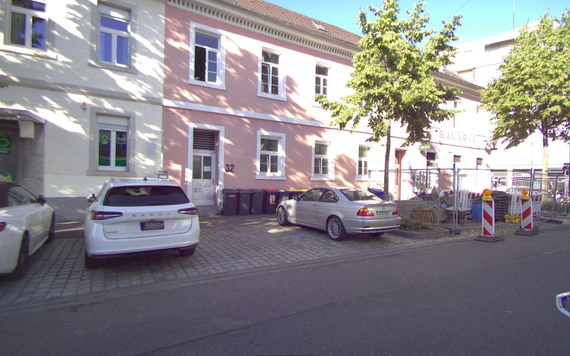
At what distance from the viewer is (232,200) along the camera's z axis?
11791 mm

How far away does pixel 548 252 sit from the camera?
21.6 ft

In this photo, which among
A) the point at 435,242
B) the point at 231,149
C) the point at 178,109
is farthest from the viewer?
the point at 231,149

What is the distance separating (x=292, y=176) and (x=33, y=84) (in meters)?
9.93

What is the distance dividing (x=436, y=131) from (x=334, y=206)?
50.9ft

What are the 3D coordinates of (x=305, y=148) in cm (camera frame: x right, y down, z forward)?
(87, -149, 1434)

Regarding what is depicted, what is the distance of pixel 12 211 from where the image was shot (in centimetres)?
437

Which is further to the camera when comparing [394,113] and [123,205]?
[394,113]

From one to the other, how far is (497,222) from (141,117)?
46.0ft

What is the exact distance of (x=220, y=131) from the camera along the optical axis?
12.2m

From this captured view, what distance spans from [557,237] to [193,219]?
10.2 metres

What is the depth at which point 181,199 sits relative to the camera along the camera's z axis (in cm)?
495

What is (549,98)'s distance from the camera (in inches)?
581

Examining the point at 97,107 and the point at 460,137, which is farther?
the point at 460,137

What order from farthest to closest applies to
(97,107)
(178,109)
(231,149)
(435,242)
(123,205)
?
(231,149)
(178,109)
(97,107)
(435,242)
(123,205)

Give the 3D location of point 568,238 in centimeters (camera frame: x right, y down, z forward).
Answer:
(815, 163, 848)

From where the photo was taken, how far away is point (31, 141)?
358 inches

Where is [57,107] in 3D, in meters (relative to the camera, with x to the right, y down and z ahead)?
(-7.44, -2.26, 9.46)

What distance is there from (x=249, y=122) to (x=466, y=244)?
919 centimetres

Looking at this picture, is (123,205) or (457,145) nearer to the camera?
(123,205)

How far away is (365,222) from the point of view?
709 cm

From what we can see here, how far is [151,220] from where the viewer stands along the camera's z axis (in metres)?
4.58

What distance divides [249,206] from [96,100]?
6.59 metres
